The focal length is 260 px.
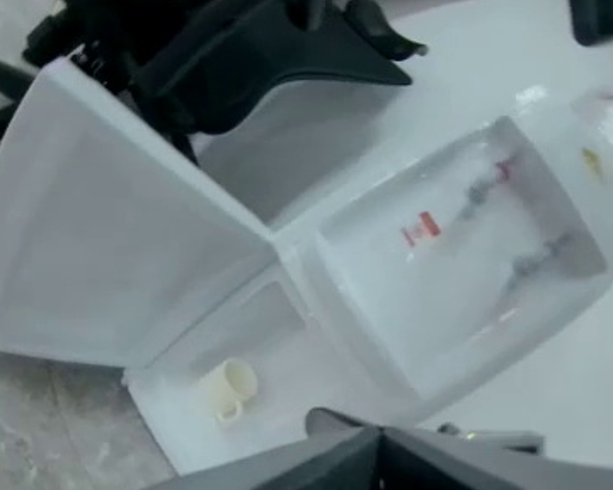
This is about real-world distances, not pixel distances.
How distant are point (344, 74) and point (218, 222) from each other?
55.0 centimetres

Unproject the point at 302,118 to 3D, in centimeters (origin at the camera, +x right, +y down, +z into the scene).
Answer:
(-2.9, -47.6, 96.5)

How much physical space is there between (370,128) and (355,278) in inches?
28.60

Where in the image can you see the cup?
(230, 388)

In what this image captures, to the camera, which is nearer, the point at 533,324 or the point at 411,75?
the point at 533,324

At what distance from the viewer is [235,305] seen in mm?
380

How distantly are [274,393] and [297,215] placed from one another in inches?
23.11

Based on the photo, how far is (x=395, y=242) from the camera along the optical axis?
0.958ft

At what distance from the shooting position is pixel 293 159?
3.045 ft

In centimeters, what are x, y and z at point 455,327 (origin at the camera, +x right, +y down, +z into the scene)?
(16.6, 8.9, 24.5)

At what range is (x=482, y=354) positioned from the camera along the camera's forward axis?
8.63 inches

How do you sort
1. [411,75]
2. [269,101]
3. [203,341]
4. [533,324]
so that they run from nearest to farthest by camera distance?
[533,324] < [203,341] < [411,75] < [269,101]

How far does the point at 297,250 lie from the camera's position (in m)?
0.304

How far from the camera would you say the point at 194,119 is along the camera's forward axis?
19.62 inches

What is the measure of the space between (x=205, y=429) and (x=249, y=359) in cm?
14.8

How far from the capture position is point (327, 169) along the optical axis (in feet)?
2.843

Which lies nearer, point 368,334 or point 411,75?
point 368,334

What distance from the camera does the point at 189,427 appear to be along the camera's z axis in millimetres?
368
